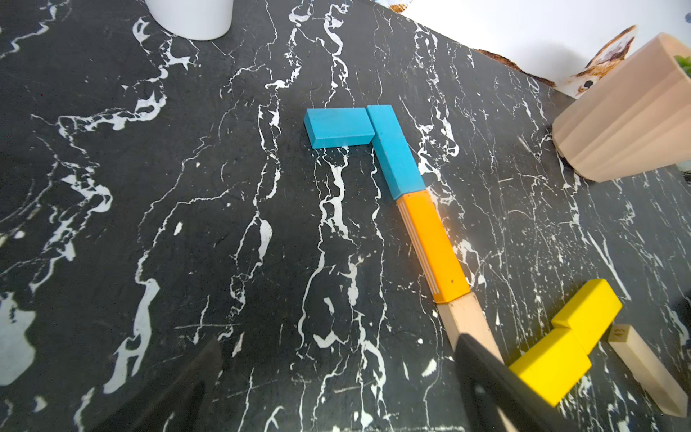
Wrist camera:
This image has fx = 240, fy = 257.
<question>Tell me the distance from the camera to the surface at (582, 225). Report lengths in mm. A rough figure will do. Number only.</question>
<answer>301</answer>
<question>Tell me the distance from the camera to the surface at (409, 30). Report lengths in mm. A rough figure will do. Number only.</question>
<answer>341</answer>
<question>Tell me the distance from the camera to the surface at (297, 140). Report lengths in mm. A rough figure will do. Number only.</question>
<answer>212</answer>
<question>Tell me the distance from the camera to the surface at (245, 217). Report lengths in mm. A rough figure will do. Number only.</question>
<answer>174</answer>
